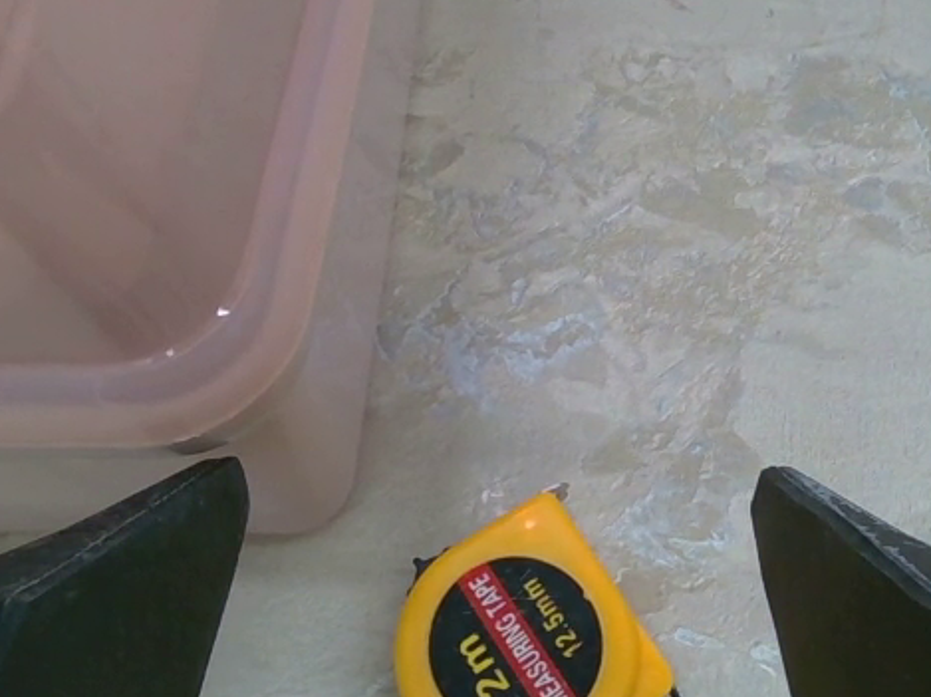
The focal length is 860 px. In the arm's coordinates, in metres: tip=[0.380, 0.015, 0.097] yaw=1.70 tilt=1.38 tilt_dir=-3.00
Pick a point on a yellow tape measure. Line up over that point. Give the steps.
Yellow tape measure: pixel (531, 668)
Where the gripper would land: (517, 584)
Offset right in the image ≈ 0.004 m
Offset up in the image ≈ -0.019 m
Image right, in the arm's axes = (cos(yaw), sin(yaw)) = (cos(1.70), sin(1.70)) = (-0.129, 0.992)
Image up, in the arm's axes = (-sin(yaw), cos(yaw)) = (-0.992, -0.129)
Move = offset right · image right + offset up · image up = 0.004 · (-0.129, 0.992) + (-0.019) · (-0.992, -0.129) = (0.018, 0.006) m
Target = tip + move = (0.380, 0.015) + (0.018, 0.006) = (0.398, 0.021) m
Distance to move = √(0.018² + 0.006²) = 0.019 m
Lined up already (within 0.02 m)? 0.019 < 0.02, so yes
